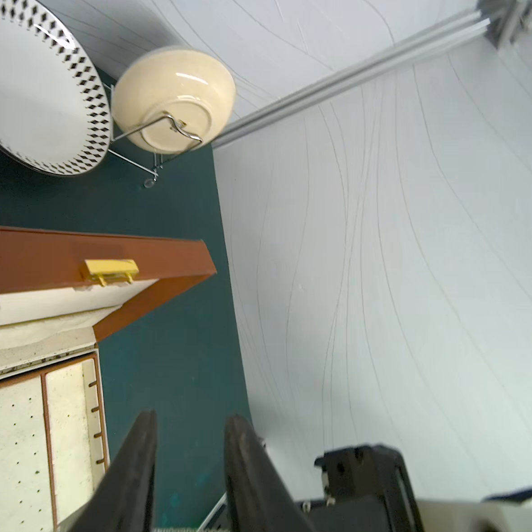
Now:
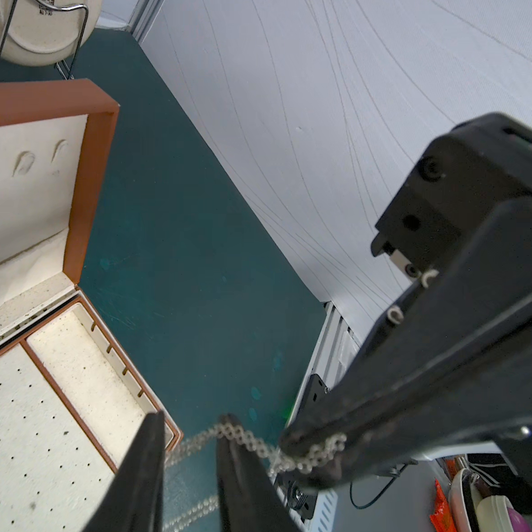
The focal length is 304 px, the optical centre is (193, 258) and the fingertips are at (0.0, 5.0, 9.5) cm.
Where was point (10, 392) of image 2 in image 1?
[16, 416]
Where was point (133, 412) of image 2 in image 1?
[84, 474]
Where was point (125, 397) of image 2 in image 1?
[85, 457]
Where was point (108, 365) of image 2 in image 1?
[85, 422]
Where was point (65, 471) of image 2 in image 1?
[22, 508]
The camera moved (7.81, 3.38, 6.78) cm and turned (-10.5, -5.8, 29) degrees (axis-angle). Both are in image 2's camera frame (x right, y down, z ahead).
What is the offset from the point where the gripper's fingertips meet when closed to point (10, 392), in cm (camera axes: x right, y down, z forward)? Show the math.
Match in image 1: (16, 416)
Lens distortion: small
With the camera's turn undone = (16, 416) rotated by (10.5, 5.8, -29) degrees = (139, 397)
Parallax in x = 139 - 10 = 129 px
Pixels from centre = 139 - 193 = -54 px
Depth = (focal length · move right - pixels from centre · move ahead) / parallax = (304 · 7.81 - (-54) · 6.78) / 129 = (2374.24 - (-366.12)) / 129 = 2740.36 / 129 = 21.2 cm
Right of the camera ≈ -12.8 cm
Down from the camera ≈ 8.8 cm
From the fingertips = (right, down, depth) - fingertips = (-12.8, 8.8, 21.2) - (0.0, 5.0, 9.5) = (-12.8, 3.8, 11.7) cm
Is that point where the fingertips would close? no
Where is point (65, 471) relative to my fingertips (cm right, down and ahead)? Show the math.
Match in image 1: (22, 508)
Lens distortion: small, but non-square pixels can throw off triangulation
Depth by eye ≈ 22.2 cm
Right of the camera ≈ -9.3 cm
Down from the camera ≈ 14.6 cm
From the fingertips = (right, down, depth) - fingertips = (-9.3, 14.6, 22.2) - (0.0, 5.0, 9.5) = (-9.3, 9.6, 12.7) cm
Is that point where the fingertips would close? no
